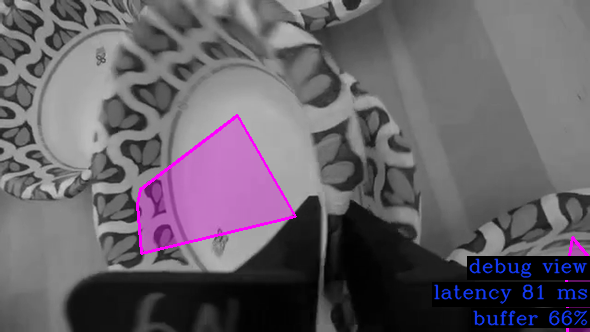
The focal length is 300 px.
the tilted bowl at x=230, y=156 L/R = left
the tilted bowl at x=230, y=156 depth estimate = 6.1 in
